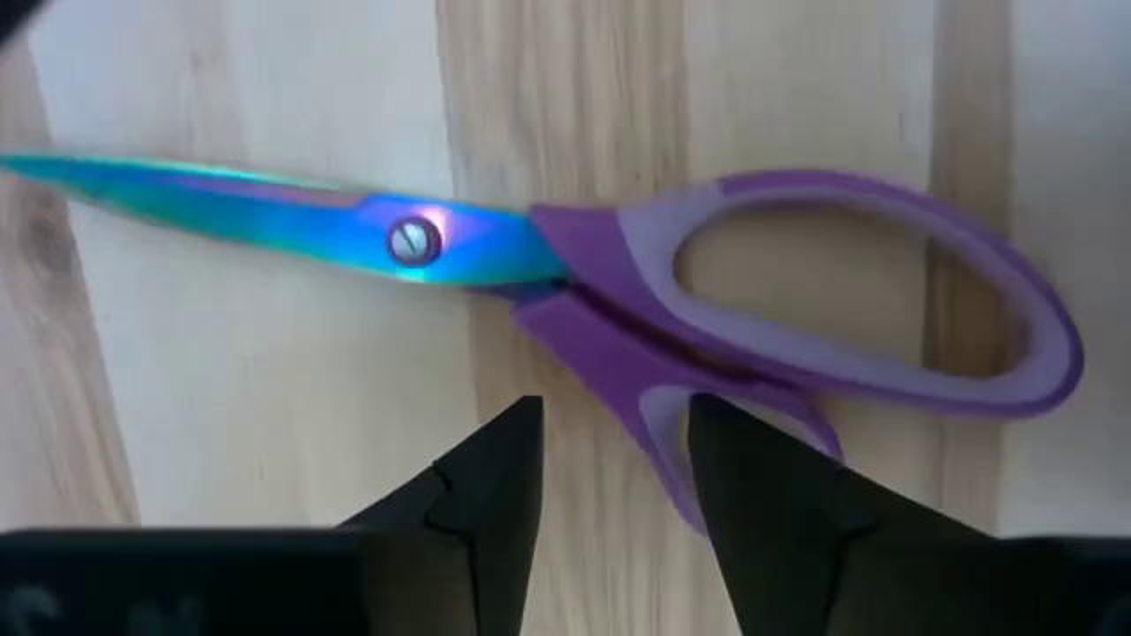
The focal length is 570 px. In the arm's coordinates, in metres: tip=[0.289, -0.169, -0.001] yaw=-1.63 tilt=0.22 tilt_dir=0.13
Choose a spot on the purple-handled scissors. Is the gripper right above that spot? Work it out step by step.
Purple-handled scissors: at (584, 285)
Where the gripper would land: (622, 423)
Offset right in the picture ≈ -0.008 m
Offset up in the picture ≈ 0.027 m
Picture right, in the arm's axes = (cos(yaw), sin(yaw)) = (cos(-1.63), sin(-1.63)) = (-0.059, -0.998)
Picture up, in the arm's axes = (-sin(yaw), cos(yaw)) = (0.998, -0.059)
Move = offset right × picture right + offset up × picture up = -0.008 × (-0.059, -0.998) + 0.027 × (0.998, -0.059) = (0.027, 0.006) m
Target = tip + move = (0.289, -0.169) + (0.027, 0.006) = (0.316, -0.163) m
Distance to move = √(0.027² + 0.006²) = 0.028 m
Lined up (within 0.02 m)? 0.028 ≥ 0.02, so no
